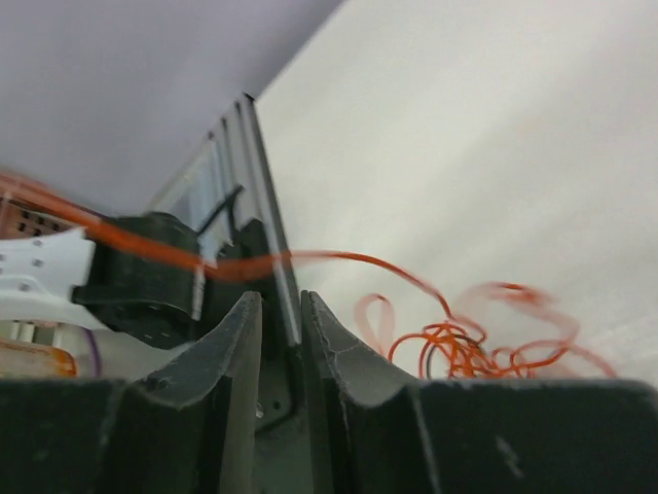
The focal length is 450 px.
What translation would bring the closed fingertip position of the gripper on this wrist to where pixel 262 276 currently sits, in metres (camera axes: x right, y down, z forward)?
(-0.043, 0.009, 0.245)

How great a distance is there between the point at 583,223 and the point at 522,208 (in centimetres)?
3.3

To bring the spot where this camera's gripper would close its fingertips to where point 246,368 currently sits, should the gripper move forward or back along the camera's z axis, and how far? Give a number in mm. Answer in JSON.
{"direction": "back", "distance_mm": 54}

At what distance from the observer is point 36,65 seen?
47.3 centimetres

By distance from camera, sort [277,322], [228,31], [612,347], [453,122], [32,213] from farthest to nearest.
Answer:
1. [32,213]
2. [228,31]
3. [277,322]
4. [453,122]
5. [612,347]

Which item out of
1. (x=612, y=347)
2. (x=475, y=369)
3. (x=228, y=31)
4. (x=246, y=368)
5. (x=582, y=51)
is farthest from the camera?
(x=228, y=31)

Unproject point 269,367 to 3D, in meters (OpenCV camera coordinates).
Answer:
(-0.048, 0.096, 0.350)

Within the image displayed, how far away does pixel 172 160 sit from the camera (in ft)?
2.03

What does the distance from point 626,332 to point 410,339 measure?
4.41 inches

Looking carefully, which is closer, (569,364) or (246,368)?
(246,368)

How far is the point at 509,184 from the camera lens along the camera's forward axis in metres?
0.28

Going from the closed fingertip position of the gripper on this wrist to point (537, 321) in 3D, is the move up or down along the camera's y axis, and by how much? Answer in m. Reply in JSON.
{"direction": "down", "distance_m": 0.021}

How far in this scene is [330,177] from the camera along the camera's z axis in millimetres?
394

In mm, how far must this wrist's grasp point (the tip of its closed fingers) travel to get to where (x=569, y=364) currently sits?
157

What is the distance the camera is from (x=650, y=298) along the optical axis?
8.38 inches

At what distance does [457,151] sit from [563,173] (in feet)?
0.24

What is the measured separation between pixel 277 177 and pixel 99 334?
0.41m

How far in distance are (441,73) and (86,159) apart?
0.48m

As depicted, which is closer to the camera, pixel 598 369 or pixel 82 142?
pixel 598 369

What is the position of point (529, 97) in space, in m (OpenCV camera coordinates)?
(0.123, -0.093, 0.288)

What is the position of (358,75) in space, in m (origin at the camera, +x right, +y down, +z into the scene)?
(0.026, -0.158, 0.415)

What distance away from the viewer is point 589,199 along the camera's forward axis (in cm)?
24.4

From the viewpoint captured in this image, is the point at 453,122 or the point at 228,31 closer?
the point at 453,122

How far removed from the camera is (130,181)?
628mm

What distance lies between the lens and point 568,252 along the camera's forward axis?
24.2cm

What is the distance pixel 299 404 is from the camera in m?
0.32

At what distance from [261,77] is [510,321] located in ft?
1.46
